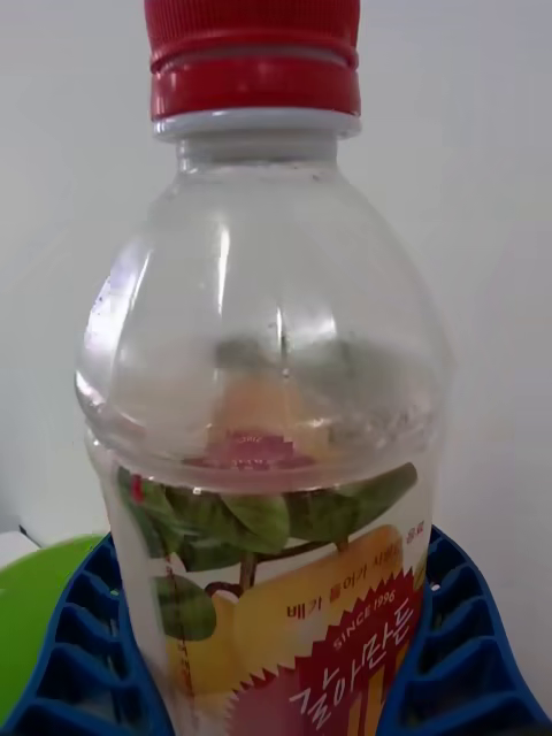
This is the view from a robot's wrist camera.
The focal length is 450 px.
Find out if pixel (442, 216) is farther than 10 cm from the camera
Return a boolean.
True

Need the closer of pixel (21, 137) and pixel (442, 189) to the camera.
Pixel (442, 189).

Give me the depth of pixel (386, 156).
Roughly 27.3 cm.

If I'm looking through this camera, how far away is pixel (477, 273)?
Roughly 26.4 cm.

Tell me how far into the scene pixel (477, 215) sits, measured from the camera.
Roughly 25.6 cm.

Depth estimate for pixel (414, 60), please.
Roughly 24.9 cm.

